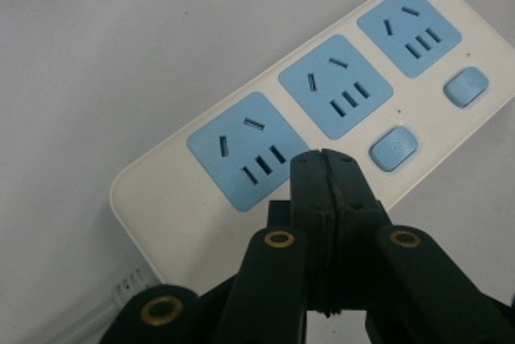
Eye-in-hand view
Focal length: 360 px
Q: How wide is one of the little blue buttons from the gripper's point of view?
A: 12 mm
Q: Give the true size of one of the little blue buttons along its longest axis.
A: 17 mm
